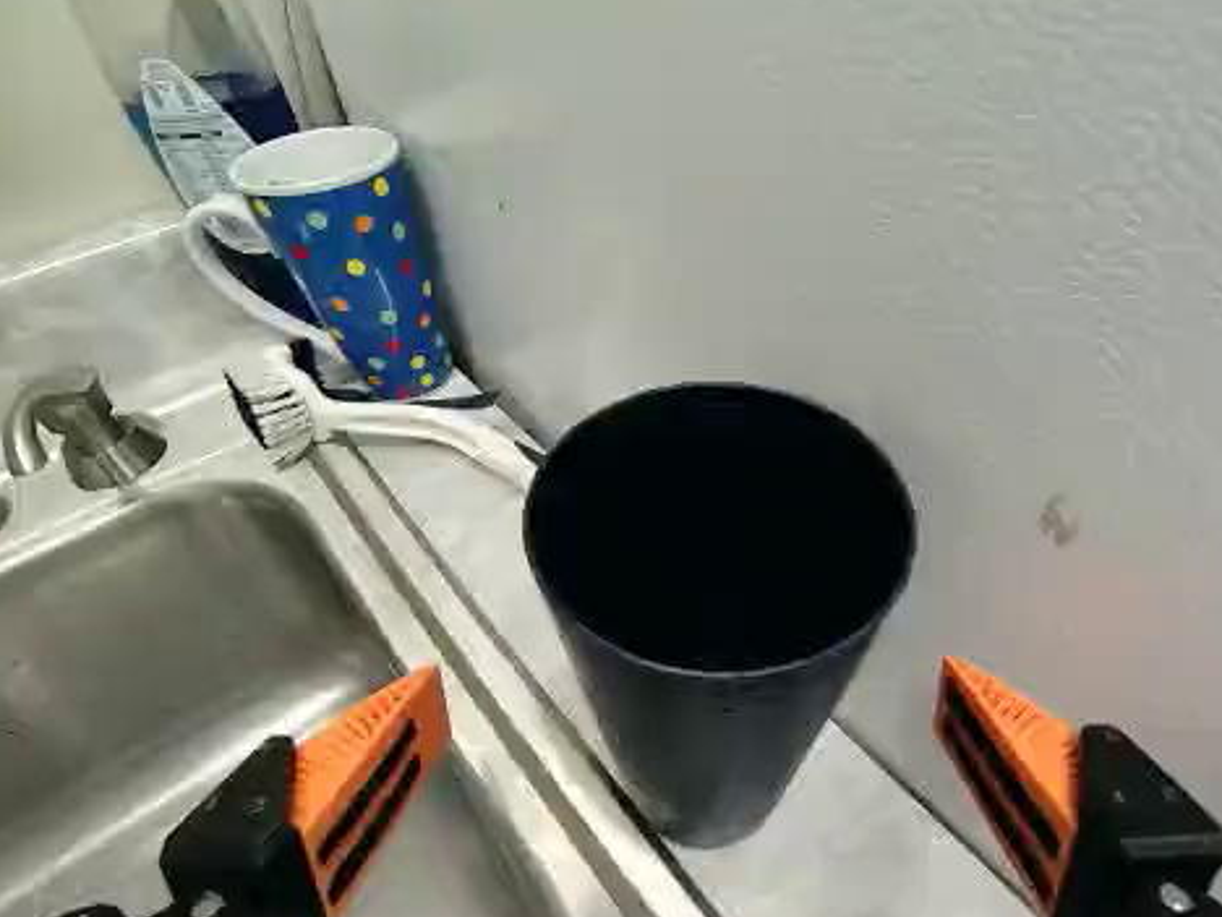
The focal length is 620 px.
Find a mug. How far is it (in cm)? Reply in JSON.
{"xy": [322, 202], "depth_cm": 31.8}
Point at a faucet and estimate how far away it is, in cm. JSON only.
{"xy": [113, 445], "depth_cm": 37.3}
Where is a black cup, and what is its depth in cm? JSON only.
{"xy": [716, 529], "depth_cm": 19.9}
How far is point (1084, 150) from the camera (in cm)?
10.6
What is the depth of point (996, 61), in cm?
10.9
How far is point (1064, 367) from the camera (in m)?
0.127
